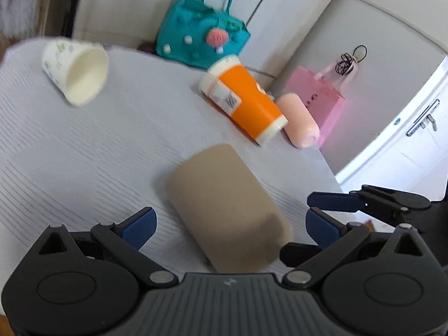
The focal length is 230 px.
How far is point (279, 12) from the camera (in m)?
0.90
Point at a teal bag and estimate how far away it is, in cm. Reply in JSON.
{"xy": [197, 34], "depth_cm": 68.1}
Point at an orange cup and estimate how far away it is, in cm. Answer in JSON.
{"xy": [228, 84], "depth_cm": 32.9}
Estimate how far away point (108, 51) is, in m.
0.33
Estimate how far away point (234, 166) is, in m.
0.19
